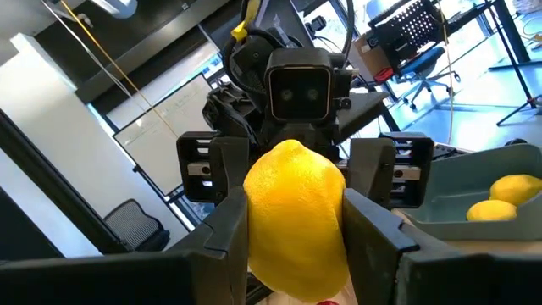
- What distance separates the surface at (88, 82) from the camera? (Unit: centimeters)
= 302.3
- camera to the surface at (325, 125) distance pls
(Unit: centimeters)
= 20.7
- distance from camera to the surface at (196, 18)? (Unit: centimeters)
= 310.3
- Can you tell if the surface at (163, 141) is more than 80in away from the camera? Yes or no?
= Yes.
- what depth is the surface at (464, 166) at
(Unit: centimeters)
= 50.1
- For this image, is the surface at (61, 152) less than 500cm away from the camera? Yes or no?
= Yes.
